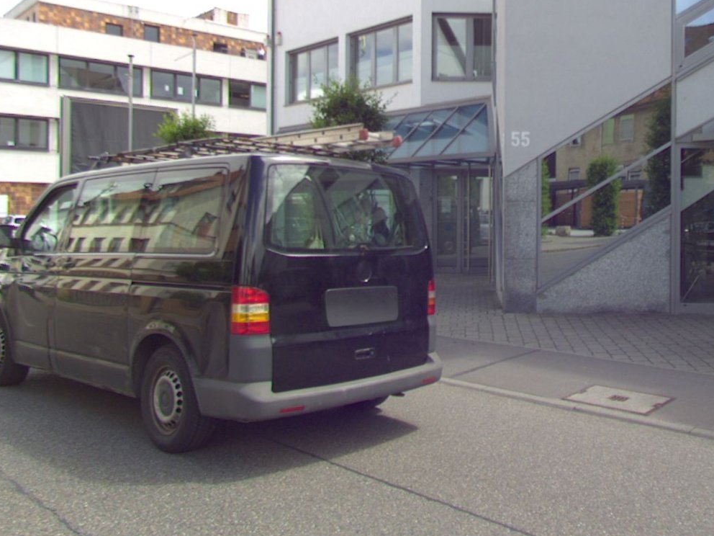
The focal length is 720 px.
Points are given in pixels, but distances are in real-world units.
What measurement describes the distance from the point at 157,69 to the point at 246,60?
6154mm

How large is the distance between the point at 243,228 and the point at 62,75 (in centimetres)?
4665

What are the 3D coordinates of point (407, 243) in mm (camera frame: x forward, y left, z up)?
(5291, -377, 176)

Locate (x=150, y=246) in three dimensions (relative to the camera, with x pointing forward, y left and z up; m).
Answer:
(5.38, 1.45, 0.16)

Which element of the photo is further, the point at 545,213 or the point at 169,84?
the point at 169,84

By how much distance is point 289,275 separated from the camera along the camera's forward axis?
160 inches

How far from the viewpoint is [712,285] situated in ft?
45.6

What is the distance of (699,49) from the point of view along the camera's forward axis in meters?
9.44

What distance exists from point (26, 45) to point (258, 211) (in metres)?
43.3

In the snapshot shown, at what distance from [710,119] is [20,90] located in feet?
134

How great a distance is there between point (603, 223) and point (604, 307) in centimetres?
2281

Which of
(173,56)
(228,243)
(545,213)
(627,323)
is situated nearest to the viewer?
(228,243)

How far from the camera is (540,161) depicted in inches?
388

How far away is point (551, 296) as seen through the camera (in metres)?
10.1

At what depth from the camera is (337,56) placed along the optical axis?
62.2 ft

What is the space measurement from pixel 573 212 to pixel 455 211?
5605 millimetres

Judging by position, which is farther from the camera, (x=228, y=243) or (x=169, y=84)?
(x=169, y=84)

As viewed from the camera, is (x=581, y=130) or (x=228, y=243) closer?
(x=228, y=243)

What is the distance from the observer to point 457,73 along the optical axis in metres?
16.6

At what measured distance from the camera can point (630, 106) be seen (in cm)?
959

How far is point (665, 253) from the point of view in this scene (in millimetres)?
9709

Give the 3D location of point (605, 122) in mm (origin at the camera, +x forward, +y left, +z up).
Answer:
(9856, -3580, 2014)

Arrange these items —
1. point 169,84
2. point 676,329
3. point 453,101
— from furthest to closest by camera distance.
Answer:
point 169,84
point 453,101
point 676,329
